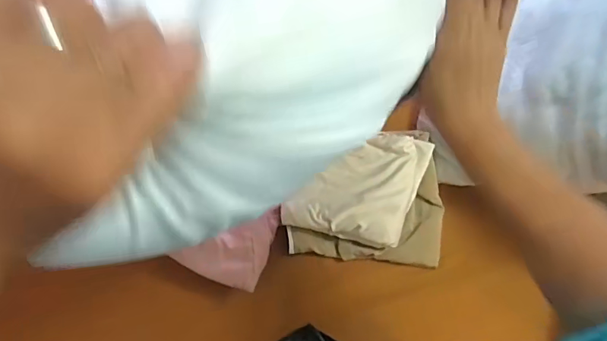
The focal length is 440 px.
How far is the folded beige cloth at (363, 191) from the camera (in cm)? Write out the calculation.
Edge pixels: (281, 206), (443, 206)
Actual span ≈ 25.3 cm
Span in pixels = 443 − 281 = 162 px
Distance = focal length × actual span ÷ span in pixels = 440 × 25.3 ÷ 162 = 68.7 cm
